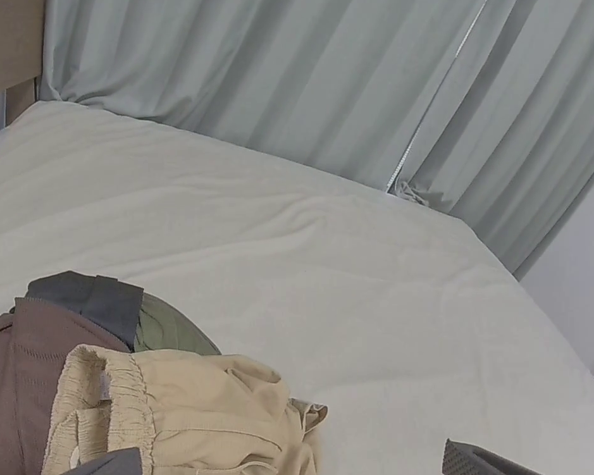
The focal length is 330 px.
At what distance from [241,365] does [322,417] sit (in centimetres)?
12.4

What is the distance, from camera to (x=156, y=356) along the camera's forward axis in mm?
256

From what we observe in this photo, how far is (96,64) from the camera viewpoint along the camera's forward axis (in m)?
0.91

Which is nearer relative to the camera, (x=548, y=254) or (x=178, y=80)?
(x=178, y=80)

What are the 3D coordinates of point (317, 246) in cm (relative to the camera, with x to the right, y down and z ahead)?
(4.9, 2.1, 76.5)

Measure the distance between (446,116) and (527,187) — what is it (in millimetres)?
715

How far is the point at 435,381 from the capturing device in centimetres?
53.5

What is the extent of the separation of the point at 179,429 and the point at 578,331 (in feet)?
7.89

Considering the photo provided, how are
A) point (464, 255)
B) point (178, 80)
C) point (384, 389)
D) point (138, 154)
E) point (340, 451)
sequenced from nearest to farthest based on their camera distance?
point (340, 451), point (384, 389), point (138, 154), point (178, 80), point (464, 255)

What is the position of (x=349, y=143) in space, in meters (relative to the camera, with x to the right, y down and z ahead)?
(0.215, -0.387, 1.338)

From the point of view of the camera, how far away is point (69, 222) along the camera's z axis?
0.49 m

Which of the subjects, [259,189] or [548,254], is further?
[548,254]

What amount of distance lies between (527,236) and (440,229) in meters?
0.93

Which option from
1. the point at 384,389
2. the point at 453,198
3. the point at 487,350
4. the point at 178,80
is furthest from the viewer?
the point at 453,198

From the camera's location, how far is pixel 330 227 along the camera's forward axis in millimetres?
893

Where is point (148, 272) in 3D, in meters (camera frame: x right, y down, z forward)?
(-0.231, 0.050, 0.480)

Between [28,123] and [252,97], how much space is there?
2.377 ft

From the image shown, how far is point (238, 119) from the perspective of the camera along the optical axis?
3.861 feet

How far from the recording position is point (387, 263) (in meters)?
0.85

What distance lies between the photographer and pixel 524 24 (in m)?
1.08

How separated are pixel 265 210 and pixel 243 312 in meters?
0.37

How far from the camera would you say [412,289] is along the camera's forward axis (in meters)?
0.79

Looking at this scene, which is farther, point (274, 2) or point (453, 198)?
point (453, 198)
